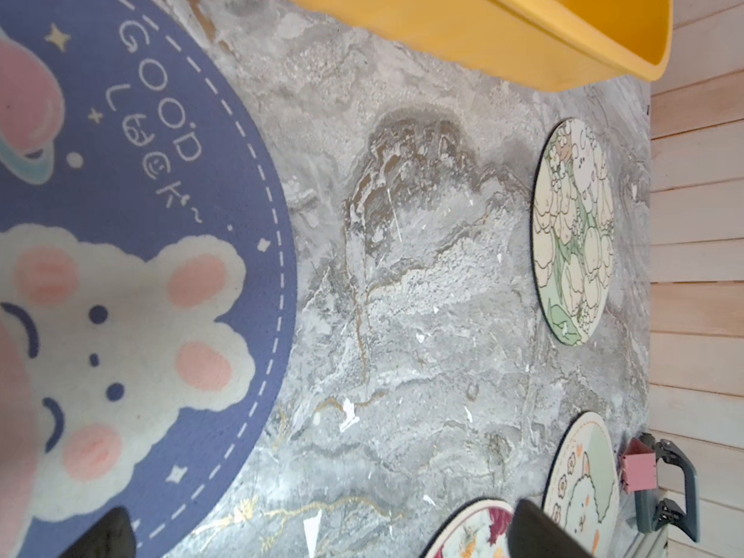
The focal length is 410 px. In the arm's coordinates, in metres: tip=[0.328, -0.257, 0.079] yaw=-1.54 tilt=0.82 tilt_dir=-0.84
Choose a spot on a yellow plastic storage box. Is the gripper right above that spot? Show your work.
Yellow plastic storage box: pixel (538, 1)
Spot straight below the gripper: (210, 444)
Gap right in the image ≈ 0.090 m
Gap up in the image ≈ 0.147 m
Image right, in the arm's axes = (cos(yaw), sin(yaw)) = (cos(-1.54), sin(-1.54)) = (0.031, -1.000)
Image up, in the arm's axes = (-sin(yaw), cos(yaw)) = (1.000, 0.031)
Move = gap right × image right + gap up × image up = 0.090 × (0.031, -1.000) + 0.147 × (1.000, 0.031) = (0.150, -0.085) m
Goal = tip + move = (0.328, -0.257) + (0.150, -0.085) = (0.478, -0.342) m
Length of the move = √(0.150² + (-0.085)²) = 0.172 m
Lined up (within 0.02 m)? 0.172 ≥ 0.02, so no
